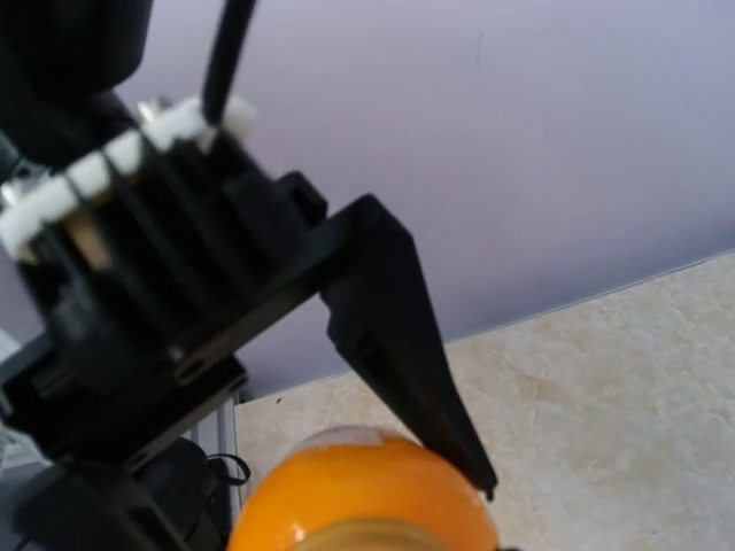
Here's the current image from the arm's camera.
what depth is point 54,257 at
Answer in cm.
7.7 cm
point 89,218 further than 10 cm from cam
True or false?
False
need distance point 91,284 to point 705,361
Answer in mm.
604 mm
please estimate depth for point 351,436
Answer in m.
0.133 m
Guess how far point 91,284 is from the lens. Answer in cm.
6.8 cm
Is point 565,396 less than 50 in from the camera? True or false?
True
